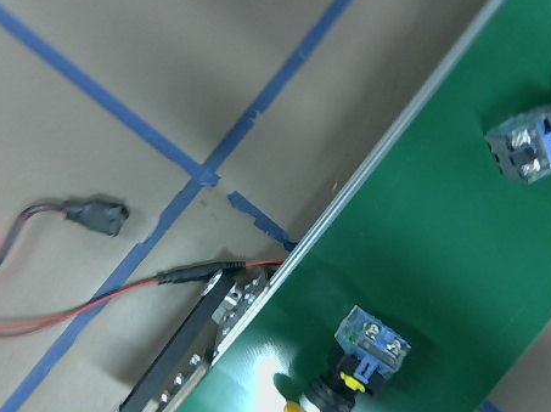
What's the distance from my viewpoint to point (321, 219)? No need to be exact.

That's 34 cm.

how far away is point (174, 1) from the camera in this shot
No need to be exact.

I'd estimate 37 cm.

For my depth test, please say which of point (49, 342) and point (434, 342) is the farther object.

Point (49, 342), I'd say.

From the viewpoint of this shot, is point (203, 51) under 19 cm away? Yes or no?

no

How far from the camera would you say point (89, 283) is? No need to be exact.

That's 39 cm.

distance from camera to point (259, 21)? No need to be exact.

I'd estimate 38 cm.

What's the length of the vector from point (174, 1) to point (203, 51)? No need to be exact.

About 3 cm.

